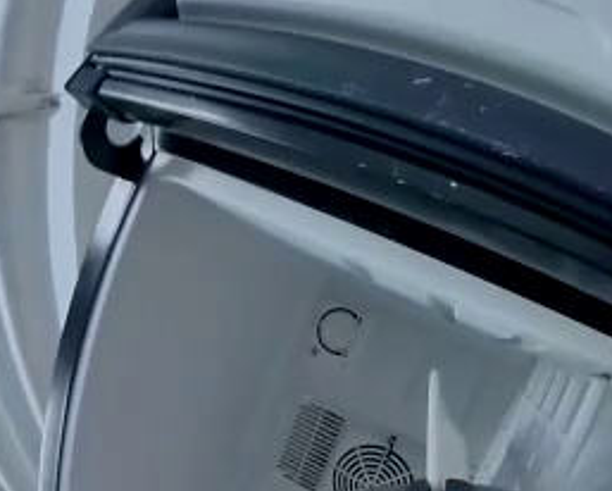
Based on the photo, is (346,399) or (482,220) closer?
(482,220)

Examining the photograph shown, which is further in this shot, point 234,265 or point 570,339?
point 234,265

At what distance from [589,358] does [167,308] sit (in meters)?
0.218

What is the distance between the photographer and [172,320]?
0.222 meters

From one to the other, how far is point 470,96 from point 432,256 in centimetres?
6.1

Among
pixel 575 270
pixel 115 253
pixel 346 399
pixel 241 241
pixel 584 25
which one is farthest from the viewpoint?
pixel 346 399

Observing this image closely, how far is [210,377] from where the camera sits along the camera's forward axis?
272 mm

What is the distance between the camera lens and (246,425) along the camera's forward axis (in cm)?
34.5

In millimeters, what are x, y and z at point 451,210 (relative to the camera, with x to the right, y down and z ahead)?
(37, -10, 90)

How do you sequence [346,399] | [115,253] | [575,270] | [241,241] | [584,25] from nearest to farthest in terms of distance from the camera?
[575,270]
[584,25]
[115,253]
[241,241]
[346,399]

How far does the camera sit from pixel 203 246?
0.727ft

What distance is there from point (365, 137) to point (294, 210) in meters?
0.065

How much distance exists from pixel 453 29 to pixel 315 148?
0.167 feet

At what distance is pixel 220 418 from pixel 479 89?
12.17 inches

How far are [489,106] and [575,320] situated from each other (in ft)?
0.268

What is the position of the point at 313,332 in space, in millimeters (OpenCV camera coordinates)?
(5, 85, 355)

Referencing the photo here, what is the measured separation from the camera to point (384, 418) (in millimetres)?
311

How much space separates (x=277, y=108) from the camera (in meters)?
0.106

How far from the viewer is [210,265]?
0.233 m

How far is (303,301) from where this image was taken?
13.68 inches

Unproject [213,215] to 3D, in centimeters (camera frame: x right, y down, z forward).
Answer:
(-5.2, -1.7, 21.3)

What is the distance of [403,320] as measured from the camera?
0.318 meters

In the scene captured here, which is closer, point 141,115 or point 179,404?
point 141,115
